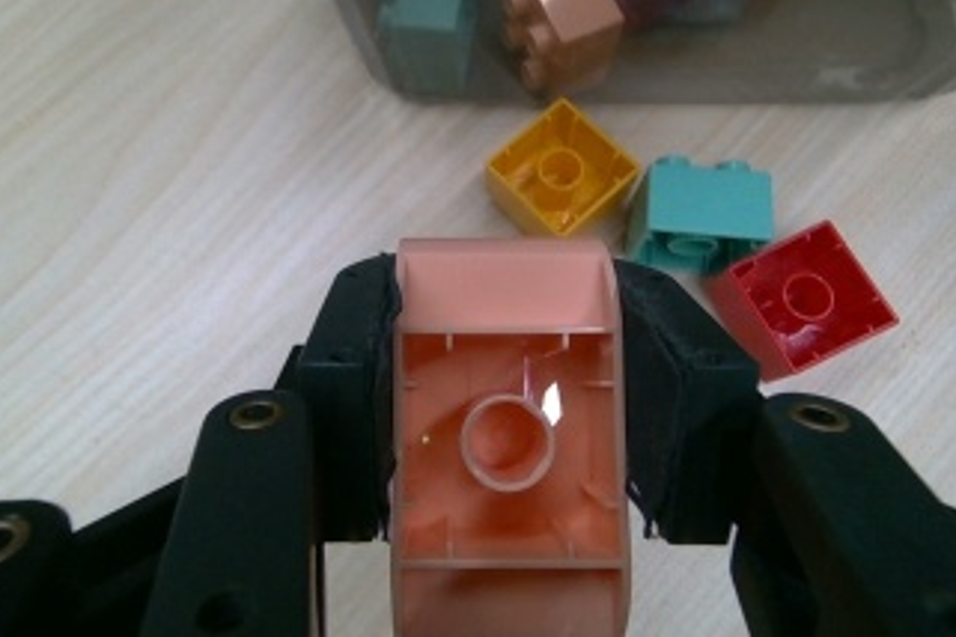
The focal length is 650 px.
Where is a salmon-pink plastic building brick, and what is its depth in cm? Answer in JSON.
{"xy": [564, 13], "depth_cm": 16.3}
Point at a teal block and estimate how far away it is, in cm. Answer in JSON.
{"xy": [704, 215], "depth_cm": 16.6}
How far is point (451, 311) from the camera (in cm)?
9.3
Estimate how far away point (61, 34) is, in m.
0.238
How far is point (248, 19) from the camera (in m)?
0.233
